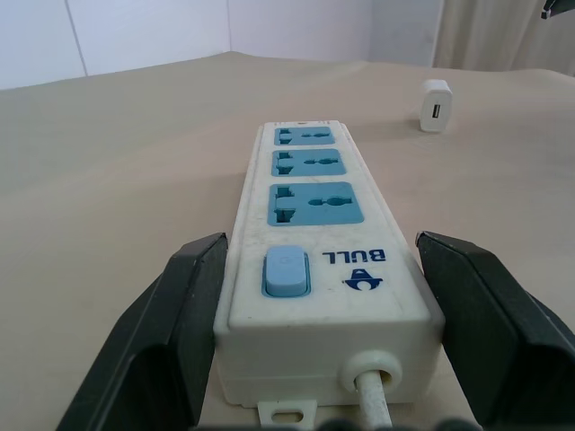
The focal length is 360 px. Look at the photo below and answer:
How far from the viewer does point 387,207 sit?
130mm

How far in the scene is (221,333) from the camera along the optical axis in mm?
82

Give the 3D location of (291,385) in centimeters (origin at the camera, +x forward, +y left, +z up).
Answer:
(9.2, -0.1, -4.4)

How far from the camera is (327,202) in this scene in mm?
138

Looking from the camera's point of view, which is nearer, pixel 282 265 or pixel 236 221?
pixel 282 265

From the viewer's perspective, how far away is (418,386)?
0.309 feet

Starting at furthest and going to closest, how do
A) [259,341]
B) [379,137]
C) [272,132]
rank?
[379,137] > [272,132] > [259,341]

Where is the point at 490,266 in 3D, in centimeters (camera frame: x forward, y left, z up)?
(7.4, -4.3, -1.0)

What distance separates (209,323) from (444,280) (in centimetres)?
5.7

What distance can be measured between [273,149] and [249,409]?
128 mm

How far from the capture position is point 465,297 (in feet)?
0.247

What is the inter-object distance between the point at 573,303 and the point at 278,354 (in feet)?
0.414

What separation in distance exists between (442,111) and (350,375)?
281 millimetres

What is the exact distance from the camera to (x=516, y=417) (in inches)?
2.55

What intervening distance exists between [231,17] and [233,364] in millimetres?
945

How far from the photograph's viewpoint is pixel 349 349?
8.5 cm

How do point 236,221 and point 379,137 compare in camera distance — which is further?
point 379,137

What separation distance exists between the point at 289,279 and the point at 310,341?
1.6cm

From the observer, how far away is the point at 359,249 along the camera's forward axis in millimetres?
106

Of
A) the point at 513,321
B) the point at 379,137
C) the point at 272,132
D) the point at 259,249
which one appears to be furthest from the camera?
the point at 379,137

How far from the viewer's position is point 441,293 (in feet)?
0.283

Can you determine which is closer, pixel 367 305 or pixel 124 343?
pixel 124 343

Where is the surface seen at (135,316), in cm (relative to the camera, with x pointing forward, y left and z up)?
(6.6, 2.9, -1.9)
